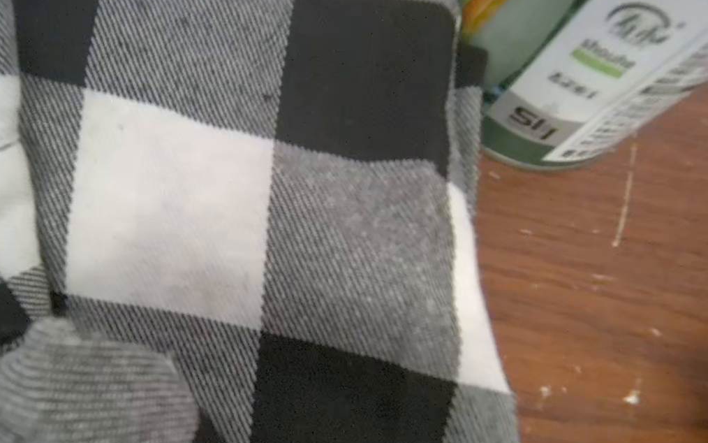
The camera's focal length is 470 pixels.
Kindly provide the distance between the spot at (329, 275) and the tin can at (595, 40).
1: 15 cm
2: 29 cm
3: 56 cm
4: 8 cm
4

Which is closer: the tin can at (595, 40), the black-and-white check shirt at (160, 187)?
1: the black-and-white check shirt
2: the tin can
1

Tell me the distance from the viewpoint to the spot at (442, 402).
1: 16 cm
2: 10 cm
2

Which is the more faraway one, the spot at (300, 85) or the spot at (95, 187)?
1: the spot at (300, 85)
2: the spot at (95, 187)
1

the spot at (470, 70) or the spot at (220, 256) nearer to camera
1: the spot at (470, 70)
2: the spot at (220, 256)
2

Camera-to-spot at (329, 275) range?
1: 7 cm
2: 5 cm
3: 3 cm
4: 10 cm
4

